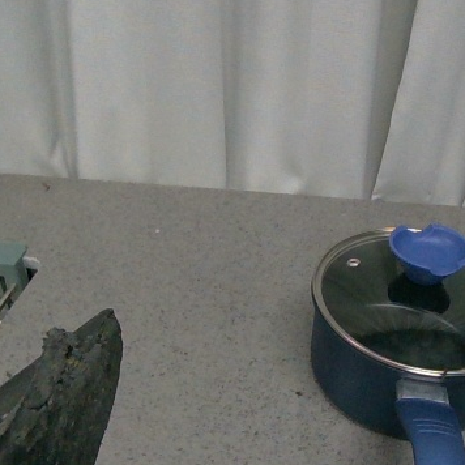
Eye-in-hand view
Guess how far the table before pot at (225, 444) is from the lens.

about 38.2 cm

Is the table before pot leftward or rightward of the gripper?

left

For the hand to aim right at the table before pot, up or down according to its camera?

down

